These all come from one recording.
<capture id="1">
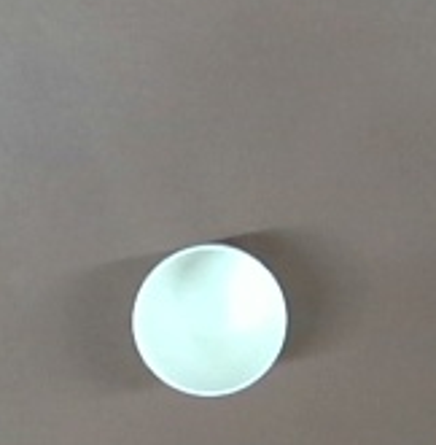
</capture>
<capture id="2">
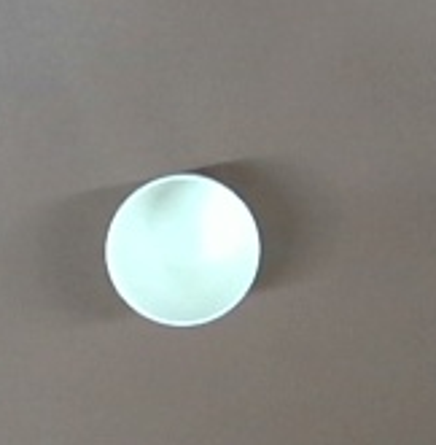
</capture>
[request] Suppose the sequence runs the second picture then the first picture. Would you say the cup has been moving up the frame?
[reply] No.
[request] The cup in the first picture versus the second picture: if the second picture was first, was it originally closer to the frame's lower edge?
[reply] No.
